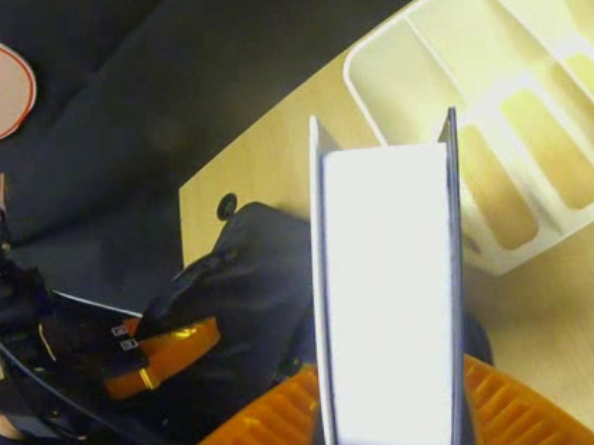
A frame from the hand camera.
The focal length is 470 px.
Of the two, the stiff white-covered book at (385, 331) and the spot at (147, 157), the farther is the spot at (147, 157).
The estimated distance from the spot at (144, 284) to the stiff white-covered book at (385, 331) is 122 centimeters.
The spot at (183, 126) appears at a camera distance of 77 centimeters.
The spot at (573, 295) appears at a camera distance of 37 centimeters.
Measured from the camera, the farther of the spot at (456, 291) and the spot at (166, 216) is the spot at (166, 216).
Checking the spot at (144, 284) against the spot at (347, 410), the farther from the camera turns out to be the spot at (144, 284).
